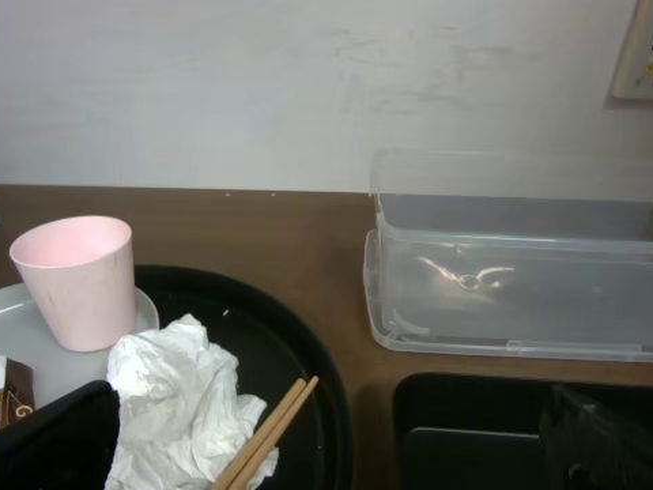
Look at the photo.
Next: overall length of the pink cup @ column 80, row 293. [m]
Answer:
The physical length of the pink cup @ column 80, row 293 comes to roughly 0.10 m.
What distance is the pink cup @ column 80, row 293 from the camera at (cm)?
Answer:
The distance from the camera to the pink cup @ column 80, row 293 is 30 cm.
